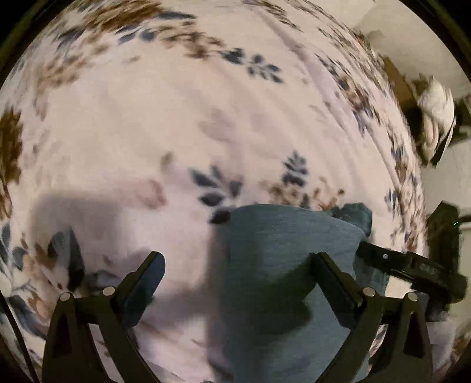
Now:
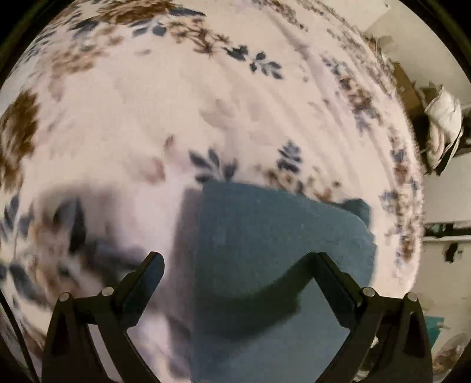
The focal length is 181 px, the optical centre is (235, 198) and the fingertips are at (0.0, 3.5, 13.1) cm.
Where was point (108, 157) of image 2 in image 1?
[100, 181]
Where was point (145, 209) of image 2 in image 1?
[147, 237]
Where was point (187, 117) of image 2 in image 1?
[185, 130]
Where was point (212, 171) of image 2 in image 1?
[216, 190]
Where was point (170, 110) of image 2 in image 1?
[165, 122]
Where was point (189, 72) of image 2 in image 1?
[182, 79]
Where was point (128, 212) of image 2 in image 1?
[129, 241]
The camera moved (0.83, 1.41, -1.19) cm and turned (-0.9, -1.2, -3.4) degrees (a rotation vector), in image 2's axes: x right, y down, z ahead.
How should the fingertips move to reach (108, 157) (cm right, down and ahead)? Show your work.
In image 1: (100, 181)
Lens distortion: too large to triangulate
Depth ~ 12.4 cm
Right of the camera ~ -10.9 cm
Down from the camera ~ -3.5 cm
Offset = (right, down, depth) - fingertips = (-10.9, -3.5, 12.4) - (0.0, 3.5, 13.1) = (-10.9, -7.0, -0.7) cm
Would closing now pinch that exact spot? no
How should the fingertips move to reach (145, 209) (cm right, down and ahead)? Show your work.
In image 1: (147, 237)
Lens distortion: too large to triangulate
Depth ~ 13.4 cm
Right of the camera ~ -7.3 cm
Down from the camera ~ 0.9 cm
Offset = (right, down, depth) - fingertips = (-7.3, 0.9, 13.4) - (0.0, 3.5, 13.1) = (-7.3, -2.6, 0.3) cm
Would closing now pinch that exact spot? no
